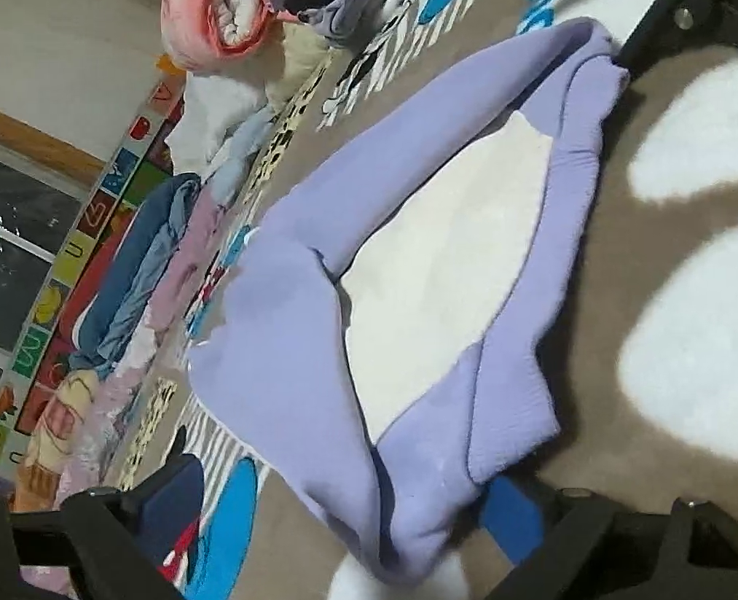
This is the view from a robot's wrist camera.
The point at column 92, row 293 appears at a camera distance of 159 cm.
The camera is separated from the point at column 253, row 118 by 121 cm.
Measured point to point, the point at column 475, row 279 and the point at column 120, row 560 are 14 cm apart.
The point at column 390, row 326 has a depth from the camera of 21 cm.
